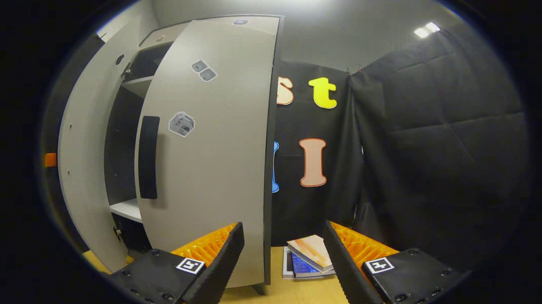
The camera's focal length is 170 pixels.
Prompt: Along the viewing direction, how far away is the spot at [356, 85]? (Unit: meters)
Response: 0.919 meters

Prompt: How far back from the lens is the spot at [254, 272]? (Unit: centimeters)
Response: 31.7 centimeters

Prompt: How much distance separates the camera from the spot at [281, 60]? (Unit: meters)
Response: 0.976 meters

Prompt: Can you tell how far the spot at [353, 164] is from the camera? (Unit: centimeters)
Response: 89.1 centimeters

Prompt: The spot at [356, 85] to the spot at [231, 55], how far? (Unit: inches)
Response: 37.7 inches

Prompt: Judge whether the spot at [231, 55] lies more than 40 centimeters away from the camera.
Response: Nope

